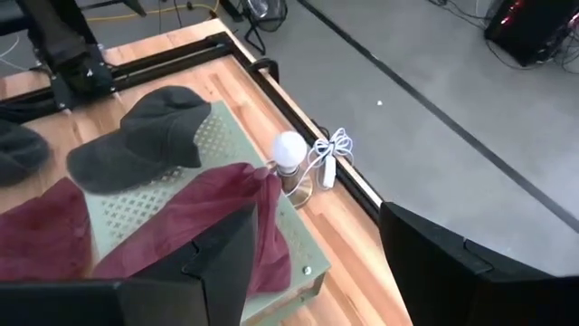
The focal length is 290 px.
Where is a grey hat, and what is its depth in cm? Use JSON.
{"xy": [118, 162], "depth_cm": 38.9}
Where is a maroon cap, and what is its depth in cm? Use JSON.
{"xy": [232, 186], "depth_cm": 28.7}
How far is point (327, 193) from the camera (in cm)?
56.4
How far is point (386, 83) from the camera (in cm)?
200.0
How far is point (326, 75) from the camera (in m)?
2.029
